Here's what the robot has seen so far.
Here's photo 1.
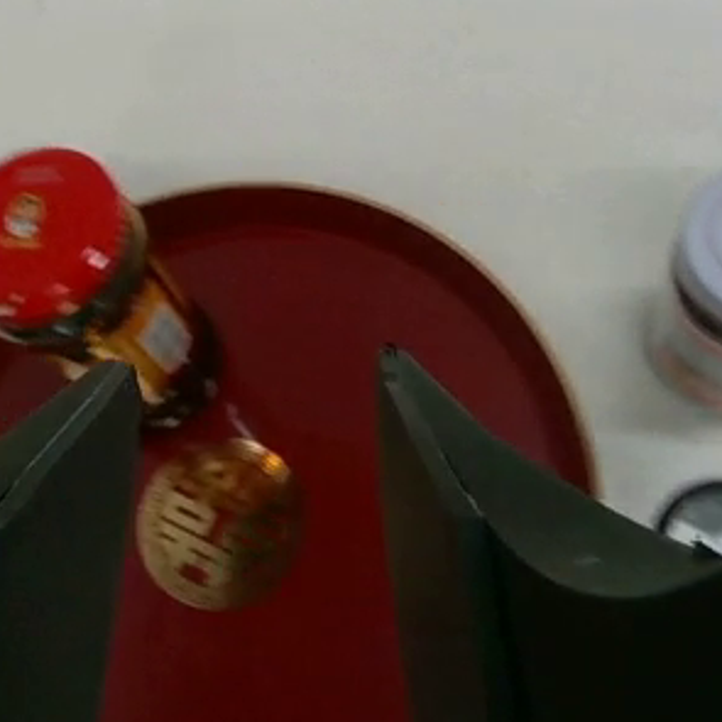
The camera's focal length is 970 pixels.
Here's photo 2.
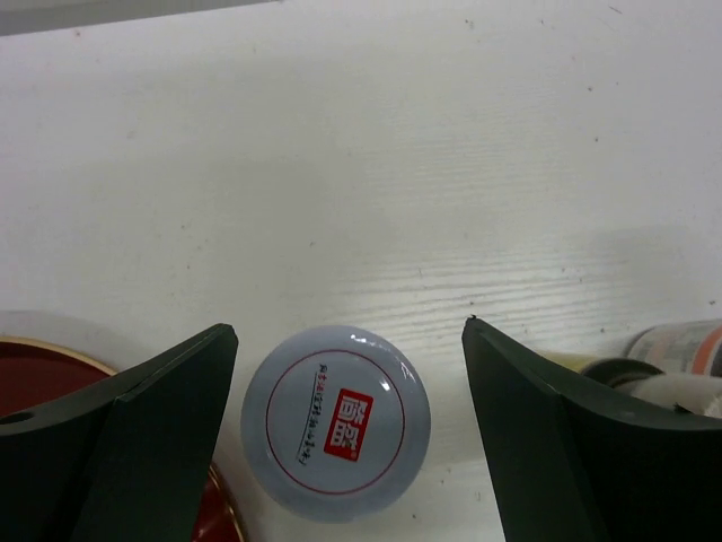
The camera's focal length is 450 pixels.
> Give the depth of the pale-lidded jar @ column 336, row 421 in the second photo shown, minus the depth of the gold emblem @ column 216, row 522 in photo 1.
-258mm
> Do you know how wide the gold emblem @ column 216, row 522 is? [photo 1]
72mm
